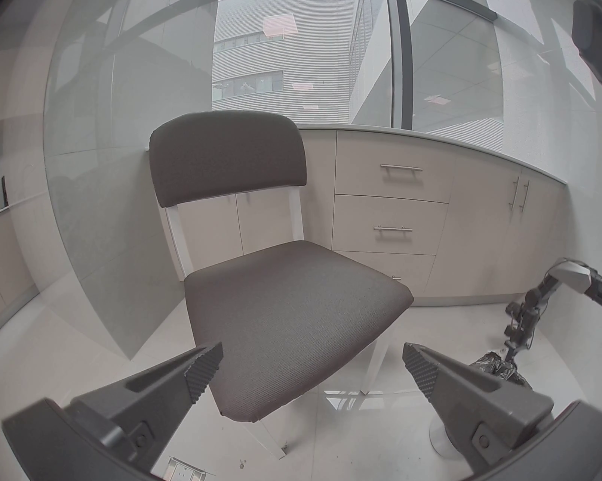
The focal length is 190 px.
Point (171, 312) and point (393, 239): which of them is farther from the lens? point (171, 312)
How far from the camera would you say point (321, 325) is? 0.27 m
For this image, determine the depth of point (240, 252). 0.84 m
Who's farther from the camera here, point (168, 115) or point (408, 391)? point (168, 115)
